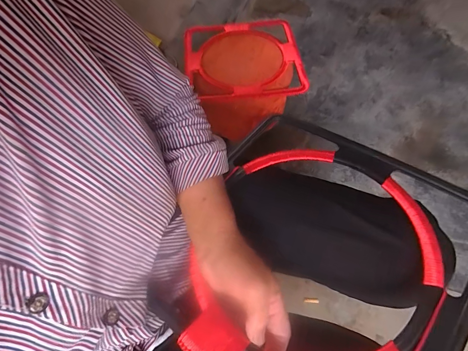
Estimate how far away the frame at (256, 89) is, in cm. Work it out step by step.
Endpoints: (184, 65), (300, 55)
Real span ≈ 34.9 cm
Apparent span = √((300 − 184)² + (65 − 55)²) = 116 px
Focal length ≈ 280 px
Distance from the camera = focal length × real span ÷ apparent span = 280 × 34.9 ÷ 116 = 84.2 cm
